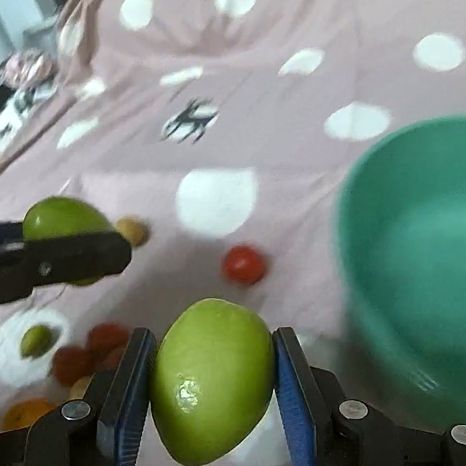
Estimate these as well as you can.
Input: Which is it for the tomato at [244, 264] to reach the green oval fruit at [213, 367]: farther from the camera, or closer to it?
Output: Closer
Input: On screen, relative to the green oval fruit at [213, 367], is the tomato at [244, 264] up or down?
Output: Up
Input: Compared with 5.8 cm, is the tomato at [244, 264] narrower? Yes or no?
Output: Yes
